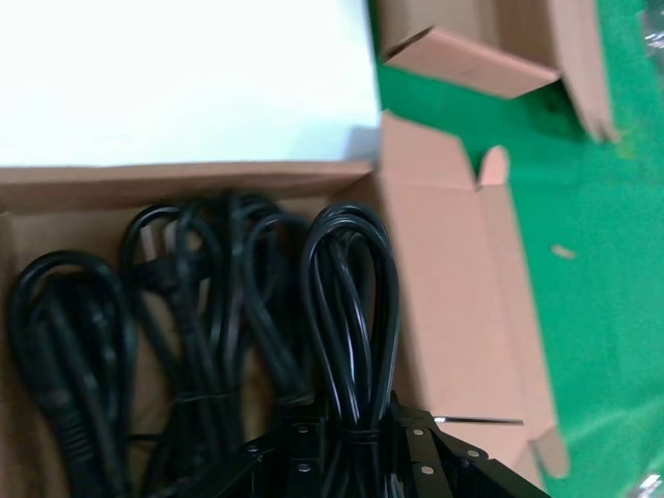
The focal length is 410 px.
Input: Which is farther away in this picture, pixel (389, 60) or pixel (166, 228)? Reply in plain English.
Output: It would be pixel (389, 60).
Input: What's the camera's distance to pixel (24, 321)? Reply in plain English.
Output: The camera is 16.6 cm from pixel (24, 321).
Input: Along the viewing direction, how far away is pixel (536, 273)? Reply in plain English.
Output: 41.1 cm.
